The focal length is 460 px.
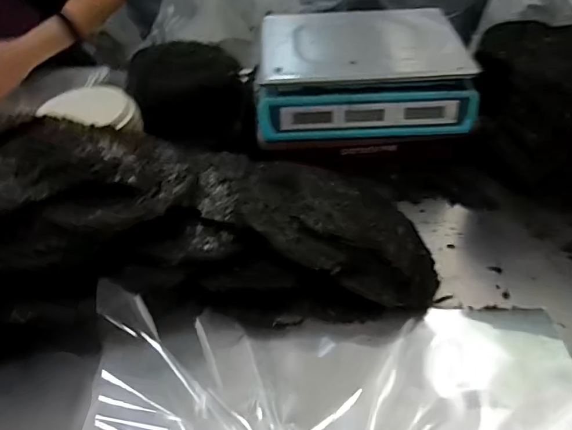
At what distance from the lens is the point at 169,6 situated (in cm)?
221.2

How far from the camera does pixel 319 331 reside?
1.861ft

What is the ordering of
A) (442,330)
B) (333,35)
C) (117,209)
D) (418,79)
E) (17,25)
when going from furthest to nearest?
(17,25) → (333,35) → (418,79) → (442,330) → (117,209)

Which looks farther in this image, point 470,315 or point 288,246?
point 470,315

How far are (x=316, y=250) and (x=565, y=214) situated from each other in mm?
424

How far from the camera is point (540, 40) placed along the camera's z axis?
0.698 m

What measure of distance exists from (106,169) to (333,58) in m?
0.396

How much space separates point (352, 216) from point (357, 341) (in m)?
0.155

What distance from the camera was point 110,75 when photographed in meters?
1.054

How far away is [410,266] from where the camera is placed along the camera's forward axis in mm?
582

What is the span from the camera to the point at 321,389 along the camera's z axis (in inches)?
20.93

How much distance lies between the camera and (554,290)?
1.990 ft

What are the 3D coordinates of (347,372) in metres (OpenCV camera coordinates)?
(0.072, 0.184, 0.536)

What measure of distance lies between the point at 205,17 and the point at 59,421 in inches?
79.71

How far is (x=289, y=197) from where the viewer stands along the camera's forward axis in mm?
585

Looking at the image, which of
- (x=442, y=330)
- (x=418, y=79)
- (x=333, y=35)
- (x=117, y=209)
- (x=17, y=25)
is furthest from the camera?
(x=17, y=25)

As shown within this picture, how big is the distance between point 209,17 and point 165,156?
6.128 ft

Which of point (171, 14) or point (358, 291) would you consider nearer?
point (358, 291)

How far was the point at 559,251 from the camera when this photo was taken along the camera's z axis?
2.141ft

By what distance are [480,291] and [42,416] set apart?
1.980 ft

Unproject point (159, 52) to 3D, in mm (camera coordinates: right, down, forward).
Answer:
(-244, -315, 886)

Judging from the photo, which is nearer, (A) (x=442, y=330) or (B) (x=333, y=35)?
(A) (x=442, y=330)

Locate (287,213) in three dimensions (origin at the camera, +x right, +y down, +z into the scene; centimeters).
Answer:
(0.2, -0.2, 55.8)
